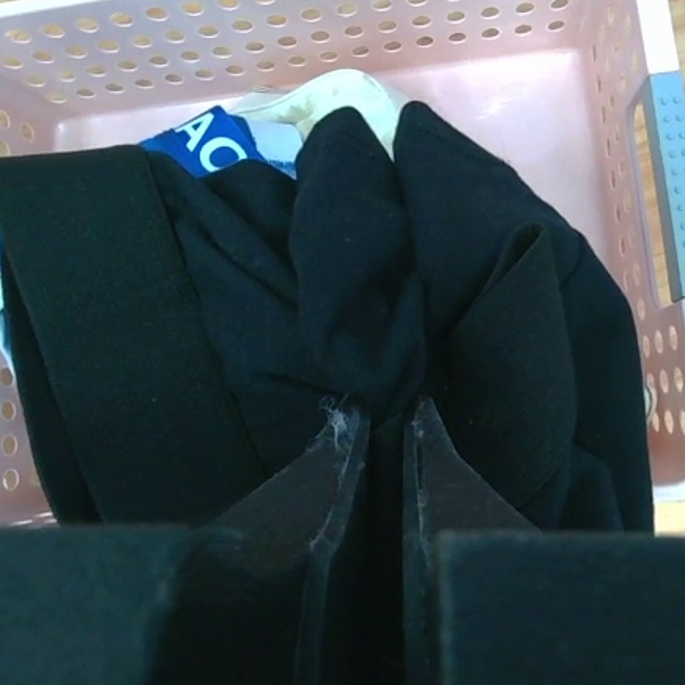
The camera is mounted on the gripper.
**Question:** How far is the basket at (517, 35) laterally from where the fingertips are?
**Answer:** right by 1.9 in

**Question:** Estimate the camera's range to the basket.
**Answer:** 12.0 in

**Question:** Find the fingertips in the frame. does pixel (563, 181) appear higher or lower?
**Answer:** higher

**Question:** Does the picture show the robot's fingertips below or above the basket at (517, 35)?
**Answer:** below

